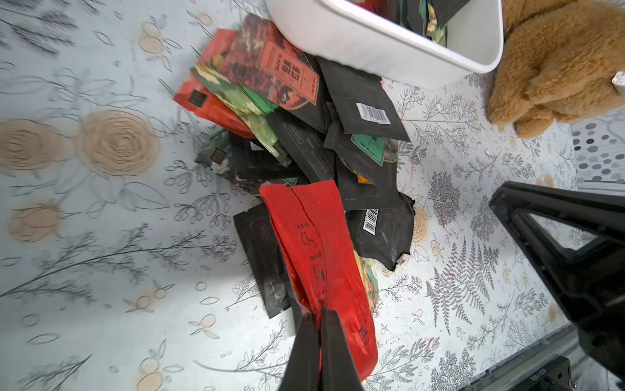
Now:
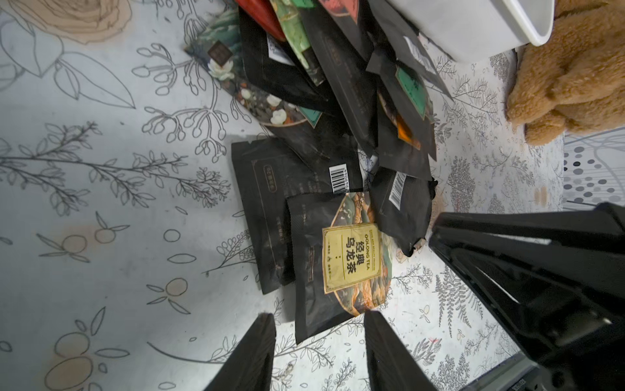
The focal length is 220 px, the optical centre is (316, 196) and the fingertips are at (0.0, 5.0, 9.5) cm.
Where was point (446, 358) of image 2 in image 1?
[446, 354]
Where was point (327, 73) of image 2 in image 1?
[293, 153]
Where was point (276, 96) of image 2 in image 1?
[260, 176]
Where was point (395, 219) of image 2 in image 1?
[372, 243]
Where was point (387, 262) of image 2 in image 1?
[372, 279]
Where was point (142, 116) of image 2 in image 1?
[173, 210]
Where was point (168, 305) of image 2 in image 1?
[203, 334]
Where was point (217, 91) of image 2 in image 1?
[220, 179]
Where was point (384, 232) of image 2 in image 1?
[363, 256]
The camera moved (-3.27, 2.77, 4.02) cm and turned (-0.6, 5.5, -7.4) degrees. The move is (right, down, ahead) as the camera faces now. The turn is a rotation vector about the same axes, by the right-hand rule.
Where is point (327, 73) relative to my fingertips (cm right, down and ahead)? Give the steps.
Match in image 1: (293, 153)
Lens distortion: small
Without the rotation = (293, 153) rotated by (0.6, -5.5, 7.4) degrees = (277, 146)
Shift in y = 146 − 73 = 73 px
Pixels from centre = 146 − 196 = -50 px
Depth = (focal length × move down − pixels from centre × move ahead) ÷ shift = (220 × 2.77 − (-50) × 4.02) ÷ 73 = (609.4 − (-201)) ÷ 73 = 810.4 ÷ 73 = 11.1 cm
Right of the camera ≈ 0.6 cm
Down from the camera ≈ -5.9 cm
Offset = (right, down, depth) − fingertips = (0.6, -5.9, 11.1) − (0.0, 5.0, 9.5) = (0.6, -10.9, 1.6) cm
Would the fingertips close on that exact spot? no
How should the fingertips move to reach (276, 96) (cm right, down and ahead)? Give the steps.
Match in image 1: (260, 176)
Lens distortion: small
Without the rotation = (260, 176) rotated by (0.6, -5.5, 7.4) degrees = (240, 164)
Shift in y = 164 − 96 = 68 px
Pixels from centre = 164 − 196 = -32 px
Depth = (focal length × move down − pixels from centre × move ahead) ÷ shift = (220 × 2.77 − (-32) × 4.02) ÷ 68 = (609.4 − (-128.64)) ÷ 68 = 738.04 ÷ 68 = 10.9 cm
Right of the camera ≈ -2.0 cm
Down from the camera ≈ -4.7 cm
Offset = (right, down, depth) − fingertips = (-2.0, -4.7, 10.9) − (0.0, 5.0, 9.5) = (-2.0, -9.7, 1.4) cm
Would the fingertips close on that exact spot? no
